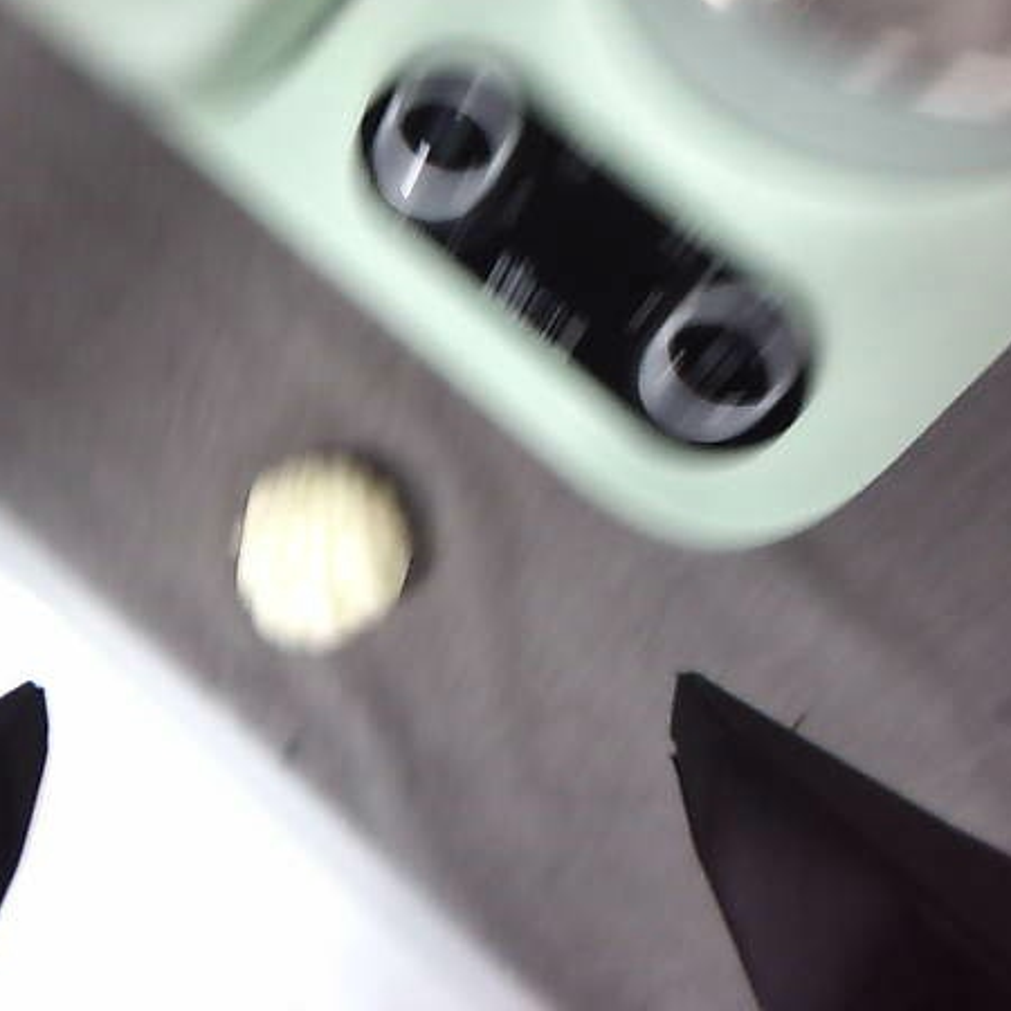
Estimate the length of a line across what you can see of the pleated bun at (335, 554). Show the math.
Real size ≈ 5.3 cm
Endpoints: (239, 554), (412, 554)
Size in the image = 412 - 239 = 173 px
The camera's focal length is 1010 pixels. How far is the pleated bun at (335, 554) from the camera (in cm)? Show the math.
Depth = focal length × real size / size in the image = 1010 × 5.3 / 173 = 30.9 cm
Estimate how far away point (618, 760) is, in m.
0.320
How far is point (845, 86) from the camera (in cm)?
18.3
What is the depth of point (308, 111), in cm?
26.4
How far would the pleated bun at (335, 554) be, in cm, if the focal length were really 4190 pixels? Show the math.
Depth = focal length × real size / size in the image = 4190 × 5.3 / 173 = 128.4 cm
